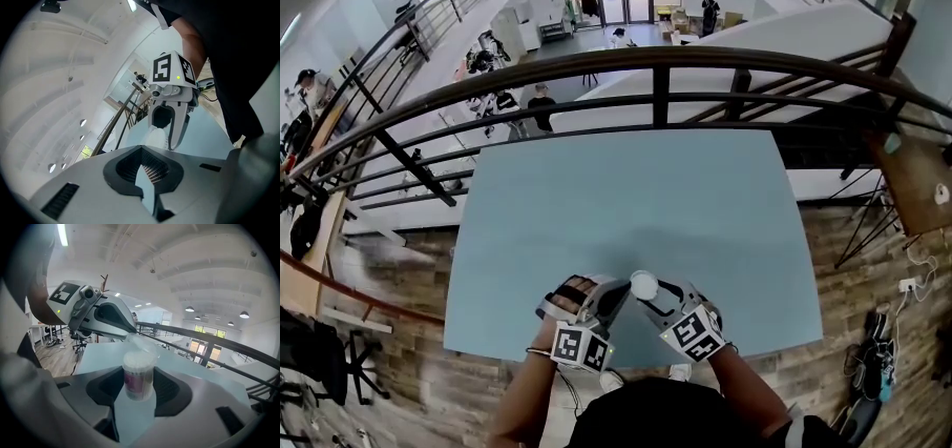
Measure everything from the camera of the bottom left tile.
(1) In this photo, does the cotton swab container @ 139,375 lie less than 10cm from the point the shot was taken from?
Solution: Yep.
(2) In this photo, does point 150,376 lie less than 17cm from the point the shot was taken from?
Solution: Yep.
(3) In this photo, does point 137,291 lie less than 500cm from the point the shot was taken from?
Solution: Yep.
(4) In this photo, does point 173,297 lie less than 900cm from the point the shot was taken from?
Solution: Yep.
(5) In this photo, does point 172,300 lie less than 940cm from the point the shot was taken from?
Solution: Yep.
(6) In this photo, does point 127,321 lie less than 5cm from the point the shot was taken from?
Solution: Nope.
